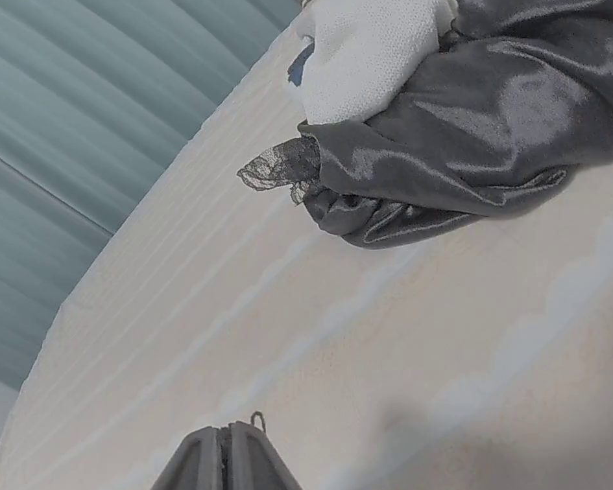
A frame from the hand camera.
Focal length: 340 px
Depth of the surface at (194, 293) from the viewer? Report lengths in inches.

Maybe 13 inches.

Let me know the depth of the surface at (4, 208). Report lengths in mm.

1228 millimeters.

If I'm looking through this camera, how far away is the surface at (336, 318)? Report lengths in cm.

18 centimeters.

